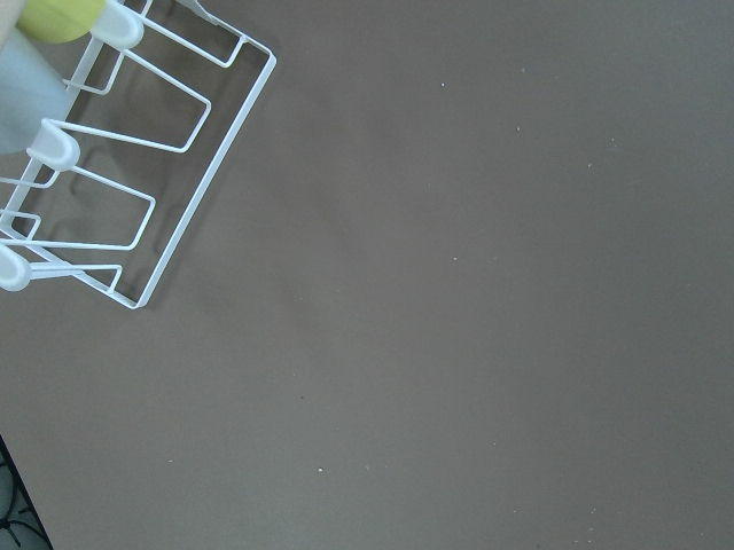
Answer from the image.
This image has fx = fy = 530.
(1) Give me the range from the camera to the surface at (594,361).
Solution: 41.3 centimetres
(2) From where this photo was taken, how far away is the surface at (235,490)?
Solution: 44.1 centimetres
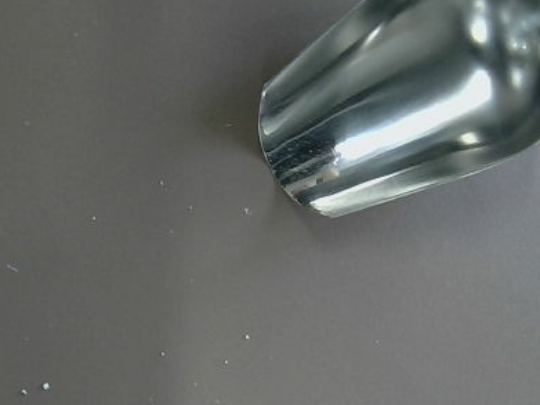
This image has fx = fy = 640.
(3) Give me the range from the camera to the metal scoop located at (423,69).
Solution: 30.3 centimetres
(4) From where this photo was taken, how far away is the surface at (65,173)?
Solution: 32.0 centimetres
